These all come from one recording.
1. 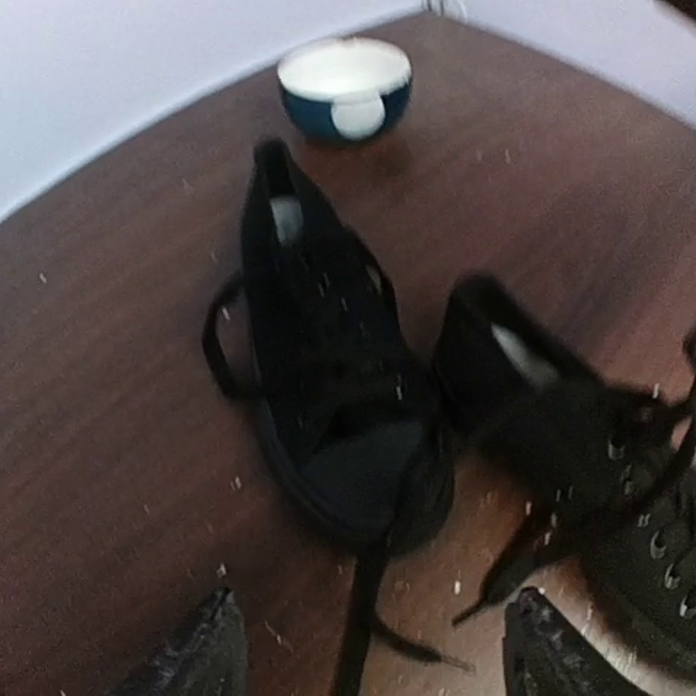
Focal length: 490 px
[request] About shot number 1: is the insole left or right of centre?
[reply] right
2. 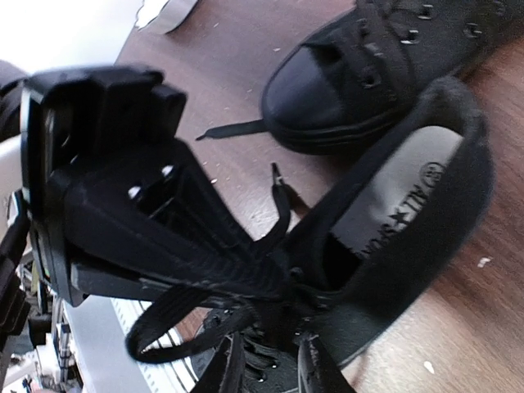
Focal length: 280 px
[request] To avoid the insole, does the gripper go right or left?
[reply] left
